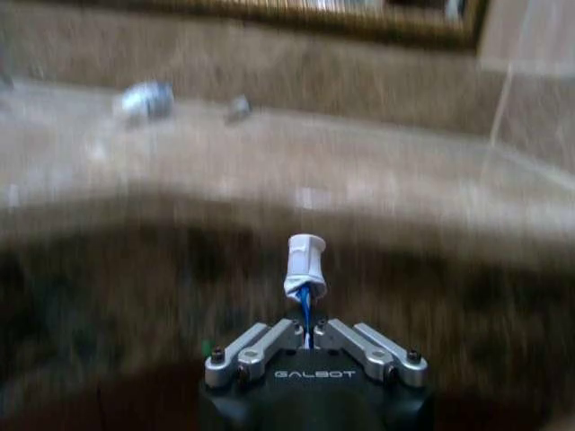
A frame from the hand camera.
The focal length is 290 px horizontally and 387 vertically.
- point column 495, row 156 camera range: 55.9 cm
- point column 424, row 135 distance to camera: 60.7 cm
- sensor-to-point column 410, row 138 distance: 60.4 cm
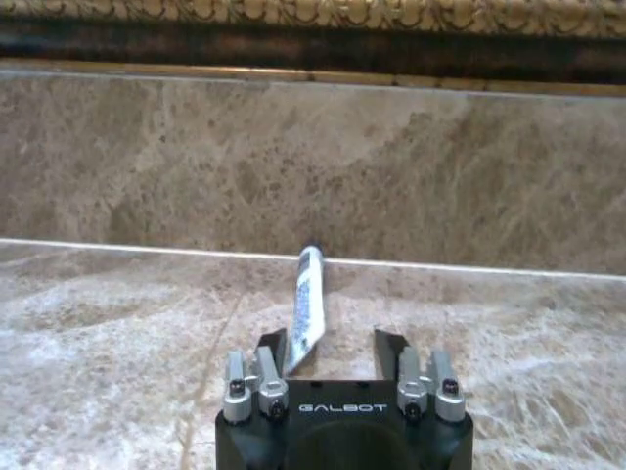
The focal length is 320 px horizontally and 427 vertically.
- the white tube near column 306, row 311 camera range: 22.0 cm
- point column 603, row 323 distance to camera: 24.4 cm
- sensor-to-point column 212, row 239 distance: 29.9 cm
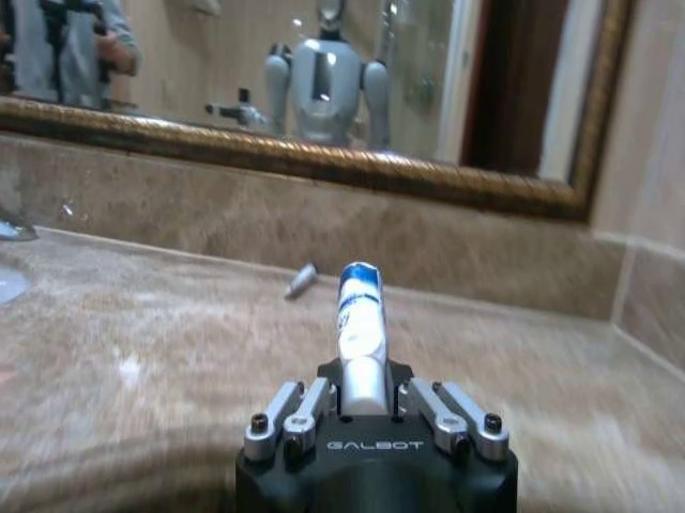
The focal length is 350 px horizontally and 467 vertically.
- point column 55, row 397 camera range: 30.2 cm
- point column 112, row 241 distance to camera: 63.6 cm
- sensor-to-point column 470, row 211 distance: 59.1 cm
